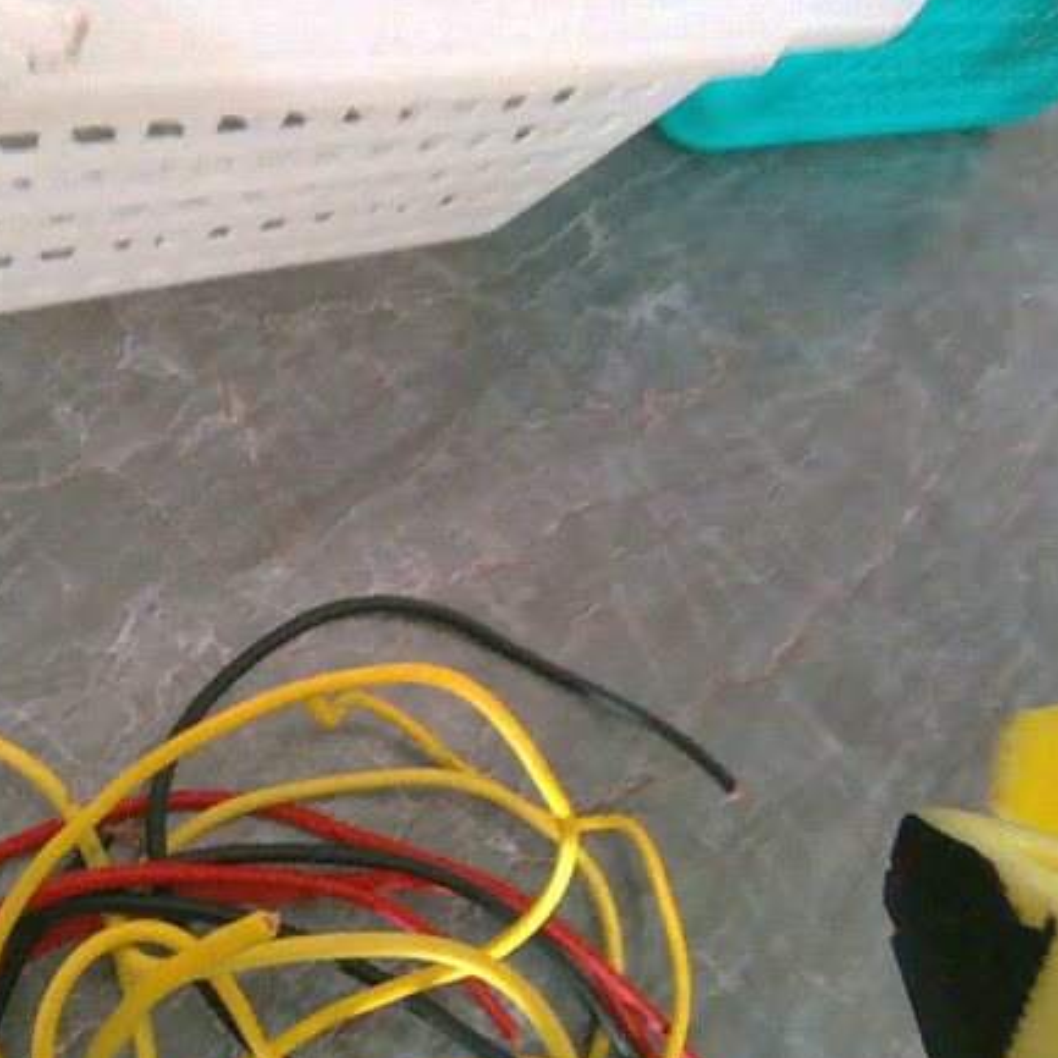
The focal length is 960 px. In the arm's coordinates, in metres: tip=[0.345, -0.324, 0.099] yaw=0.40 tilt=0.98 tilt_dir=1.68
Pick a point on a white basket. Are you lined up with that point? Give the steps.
White basket: pixel (150, 162)
Going straight down, the gripper lands at: (247, 913)
Offset right in the image ≈ -0.035 m
Offset up in the image ≈ 0.095 m
Image right, in the arm's axes = (cos(yaw), sin(yaw)) = (cos(0.40), sin(0.40)) = (0.921, 0.389)
Image up, in the arm's axes = (-sin(yaw), cos(yaw)) = (-0.389, 0.921)
Move = offset right × image right + offset up × image up = -0.035 × (0.921, 0.389) + 0.095 × (-0.389, 0.921) = (-0.069, 0.074) m
New position = tip + move = (0.345, -0.324) + (-0.069, 0.074) = (0.276, -0.250) m
Length of the move = √((-0.069)² + 0.074²) = 0.101 m
Lined up (within 0.02 m)? 0.101 ≥ 0.02, so no
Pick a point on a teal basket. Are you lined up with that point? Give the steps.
Teal basket: pixel (1039, 6)
Going straight down, the gripper lands at: (247, 913)
Offset right in the image ≈ 0.181 m
Offset up in the image ≈ 0.220 m
Image right, in the arm's axes = (cos(yaw), sin(yaw)) = (cos(0.40), sin(0.40)) = (0.921, 0.389)
Image up, in the arm's axes = (-sin(yaw), cos(yaw)) = (-0.389, 0.921)
Move = offset right × image right + offset up × image up = 0.181 × (0.921, 0.389) + 0.220 × (-0.389, 0.921) = (0.081, 0.273) m
New position = tip + move = (0.345, -0.324) + (0.081, 0.273) = (0.426, -0.051) m
Length of the move = √(0.081² + 0.273²) = 0.285 m
Lined up (within 0.02 m)? 0.285 ≥ 0.02, so no
